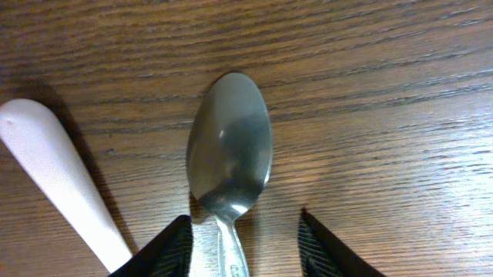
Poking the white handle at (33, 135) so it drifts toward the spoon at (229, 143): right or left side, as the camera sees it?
left
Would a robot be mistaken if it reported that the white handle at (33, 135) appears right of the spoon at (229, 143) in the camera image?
yes
